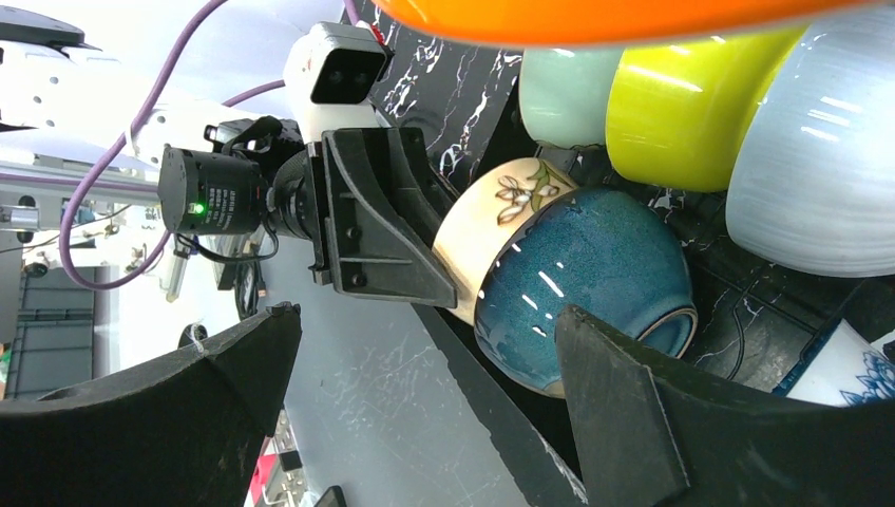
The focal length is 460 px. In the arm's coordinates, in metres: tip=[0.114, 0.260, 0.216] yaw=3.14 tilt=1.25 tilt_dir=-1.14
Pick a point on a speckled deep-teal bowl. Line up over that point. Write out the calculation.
Speckled deep-teal bowl: pixel (591, 256)
Going straight down, the gripper lands at: (693, 318)
Offset right in the picture ≈ 0.005 m (as if seen from straight overhead; perspective puts the point's pixel left of the landing spot)
Offset up in the picture ≈ 0.027 m
Picture right, in the arm's axes = (cos(yaw), sin(yaw)) = (cos(3.14), sin(3.14)) = (-1.000, 0.002)
Picture up, in the arm's axes = (-sin(yaw), cos(yaw)) = (-0.002, -1.000)
Move = offset right * picture right + offset up * picture up = 0.005 * (-1.000, 0.002) + 0.027 * (-0.002, -1.000) = (-0.005, -0.027) m
Goal = tip + move = (0.114, 0.260) + (-0.005, -0.027) = (0.109, 0.233) m
Length of the move = sqrt((-0.005)^2 + (-0.027)^2) = 0.027 m
Lined up before moving (within 0.02 m)? 0.027 >= 0.02, so no
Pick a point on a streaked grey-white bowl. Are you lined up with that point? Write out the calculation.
Streaked grey-white bowl: pixel (812, 184)
Going straight down, the gripper lands at: (693, 318)
Offset right in the picture ≈ 0.089 m
Offset up in the picture ≈ 0.037 m
Picture right, in the arm's axes = (cos(yaw), sin(yaw)) = (cos(3.14), sin(3.14)) = (-1.000, 0.002)
Picture up, in the arm's axes = (-sin(yaw), cos(yaw)) = (-0.002, -1.000)
Move = offset right * picture right + offset up * picture up = 0.089 * (-1.000, 0.002) + 0.037 * (-0.002, -1.000) = (-0.089, -0.037) m
Goal = tip + move = (0.114, 0.260) + (-0.089, -0.037) = (0.025, 0.223) m
Length of the move = sqrt((-0.089)^2 + (-0.037)^2) = 0.096 m
Lined up (within 0.02 m)? 0.096 >= 0.02, so no
